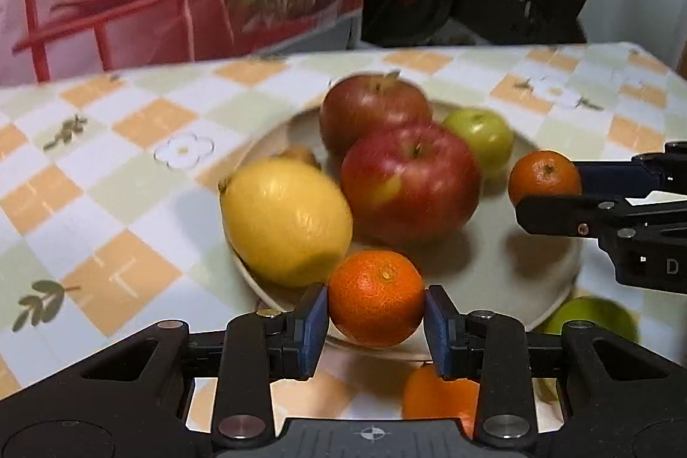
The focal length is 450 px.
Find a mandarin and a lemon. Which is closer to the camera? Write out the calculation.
Mandarin: pixel (375, 293), depth ~ 14.2 cm
Lemon: pixel (287, 226), depth ~ 18.6 cm
Depths: 14.2 < 18.6
Closer: mandarin
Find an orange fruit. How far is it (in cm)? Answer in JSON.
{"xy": [434, 397], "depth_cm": 15.0}
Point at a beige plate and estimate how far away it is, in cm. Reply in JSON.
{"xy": [522, 280], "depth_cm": 22.3}
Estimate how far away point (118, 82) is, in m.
0.369
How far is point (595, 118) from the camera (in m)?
0.362
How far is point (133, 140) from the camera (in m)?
0.302
